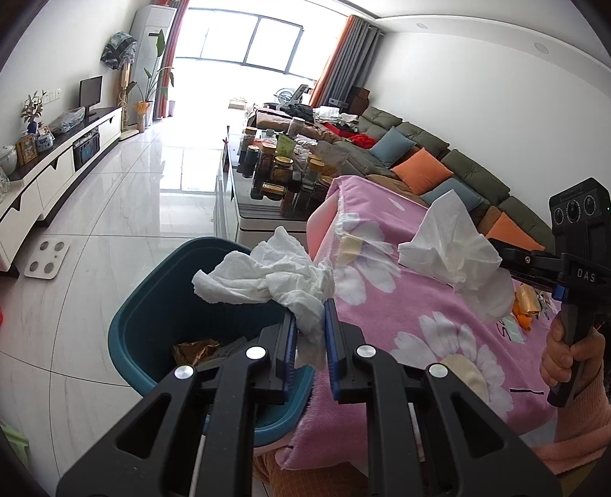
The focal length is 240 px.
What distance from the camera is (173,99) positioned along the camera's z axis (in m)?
2.886

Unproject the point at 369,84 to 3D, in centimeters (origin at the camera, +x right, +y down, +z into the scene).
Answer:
(100.2, -261.4, 300.4)

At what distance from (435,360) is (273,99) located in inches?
163.74

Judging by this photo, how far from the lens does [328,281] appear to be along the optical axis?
12.7 centimetres

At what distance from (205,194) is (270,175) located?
28.76 inches

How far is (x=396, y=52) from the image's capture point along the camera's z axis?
2390mm

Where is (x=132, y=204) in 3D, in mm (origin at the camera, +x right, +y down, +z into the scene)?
(-1114, -275, 1202)

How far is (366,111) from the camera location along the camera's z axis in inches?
108.10

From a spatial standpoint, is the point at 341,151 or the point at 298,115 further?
the point at 298,115

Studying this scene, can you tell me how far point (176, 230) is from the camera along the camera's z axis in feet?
3.908

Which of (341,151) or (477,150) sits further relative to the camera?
(477,150)

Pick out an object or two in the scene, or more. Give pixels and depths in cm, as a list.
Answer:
- open teal bin [153, 318]: 23.3 cm
- crumpled white tissue [268, 277]: 11.8 cm

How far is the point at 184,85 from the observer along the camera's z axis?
3.157 m

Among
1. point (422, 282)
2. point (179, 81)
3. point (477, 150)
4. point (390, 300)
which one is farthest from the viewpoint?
point (179, 81)

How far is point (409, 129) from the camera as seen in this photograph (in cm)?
216.4

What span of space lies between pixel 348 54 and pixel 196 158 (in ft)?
9.273

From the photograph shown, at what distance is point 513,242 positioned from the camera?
3.615ft

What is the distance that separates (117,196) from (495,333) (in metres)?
1.879
